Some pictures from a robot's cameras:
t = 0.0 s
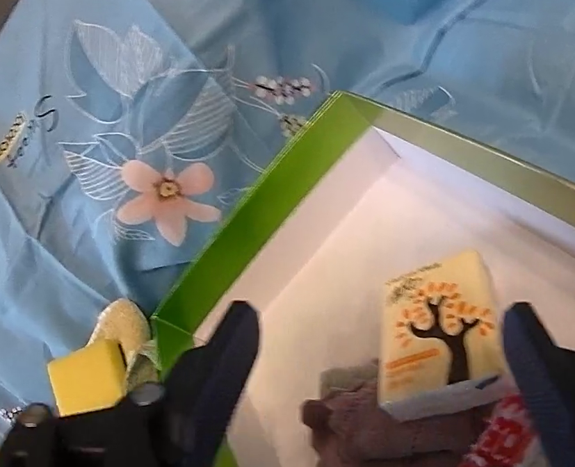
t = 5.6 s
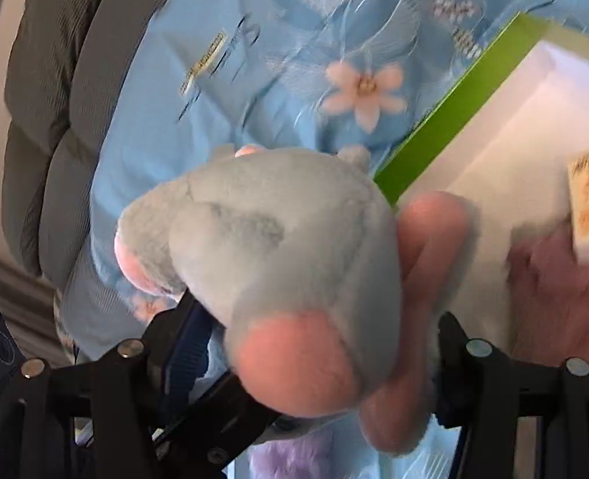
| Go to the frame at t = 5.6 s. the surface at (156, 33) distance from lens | 39.5cm |
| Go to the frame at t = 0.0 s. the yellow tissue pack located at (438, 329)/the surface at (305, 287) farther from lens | the surface at (305, 287) |
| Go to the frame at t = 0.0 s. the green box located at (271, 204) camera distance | 27.5cm |
